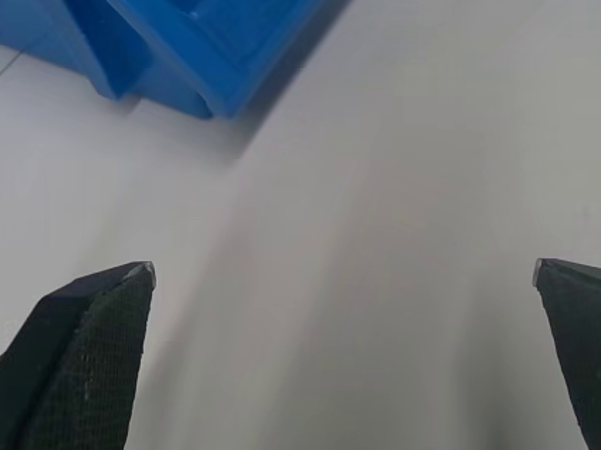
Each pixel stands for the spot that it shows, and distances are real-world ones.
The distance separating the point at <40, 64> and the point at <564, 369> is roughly 0.222 m.
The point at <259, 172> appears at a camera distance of 0.177 m.
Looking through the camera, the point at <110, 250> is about 0.170 m away.
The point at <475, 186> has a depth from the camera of 0.164 m.
